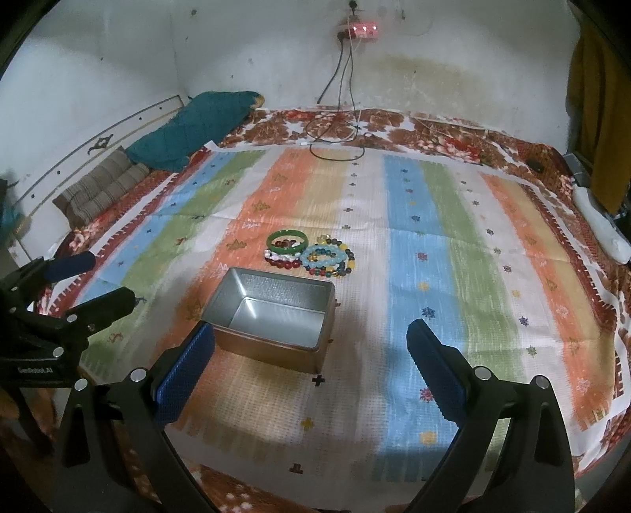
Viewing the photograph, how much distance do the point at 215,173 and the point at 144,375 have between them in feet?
2.37

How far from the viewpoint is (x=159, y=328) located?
29.8 centimetres

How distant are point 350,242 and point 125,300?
36.4 cm

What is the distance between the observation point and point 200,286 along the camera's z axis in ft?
1.17

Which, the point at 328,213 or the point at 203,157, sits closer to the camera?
the point at 328,213

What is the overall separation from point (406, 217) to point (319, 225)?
17.9cm

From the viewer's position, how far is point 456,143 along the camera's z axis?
74.9 centimetres

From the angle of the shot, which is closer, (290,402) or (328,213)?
(290,402)

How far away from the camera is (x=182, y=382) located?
0.244 feet

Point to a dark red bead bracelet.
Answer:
[282, 261]

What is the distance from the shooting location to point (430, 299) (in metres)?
0.33

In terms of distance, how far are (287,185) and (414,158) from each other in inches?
16.90

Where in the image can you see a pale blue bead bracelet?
(323,257)

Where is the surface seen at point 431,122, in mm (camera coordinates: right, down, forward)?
(488, -565, 817)

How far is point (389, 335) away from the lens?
0.961ft

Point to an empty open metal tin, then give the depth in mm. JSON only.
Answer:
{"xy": [275, 315], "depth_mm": 324}

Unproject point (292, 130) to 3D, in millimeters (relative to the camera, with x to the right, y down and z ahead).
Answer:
(-88, -503, 860)

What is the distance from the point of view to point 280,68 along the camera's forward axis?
860 mm

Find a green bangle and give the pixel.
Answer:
(287,240)

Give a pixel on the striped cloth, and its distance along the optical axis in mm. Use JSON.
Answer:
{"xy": [453, 276], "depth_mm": 358}

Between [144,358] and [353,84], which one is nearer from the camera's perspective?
[144,358]

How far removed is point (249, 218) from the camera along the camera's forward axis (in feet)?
1.60
